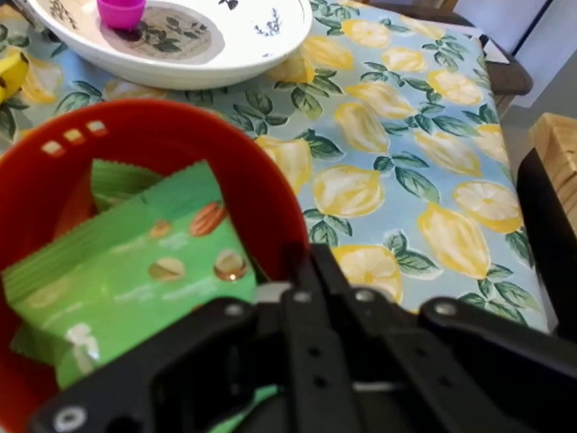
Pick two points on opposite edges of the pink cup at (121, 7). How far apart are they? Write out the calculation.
Physical size ≈ 5.5 cm
Opposite edges: (97, 7), (145, 7)
Size in pixels = 145 - 97 = 48 px
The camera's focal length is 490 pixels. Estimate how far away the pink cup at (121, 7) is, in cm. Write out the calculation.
Distance from the camera = focal length * physical size / size in pixels = 490 * 5.5 / 48 = 56.1 cm
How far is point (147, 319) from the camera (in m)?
0.142
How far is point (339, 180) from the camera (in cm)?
50.9
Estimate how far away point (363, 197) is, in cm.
49.9
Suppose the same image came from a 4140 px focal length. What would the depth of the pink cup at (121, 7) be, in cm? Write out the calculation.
Distance from the camera = focal length * physical size / size in pixels = 4140 * 5.5 / 48 = 474.4 cm
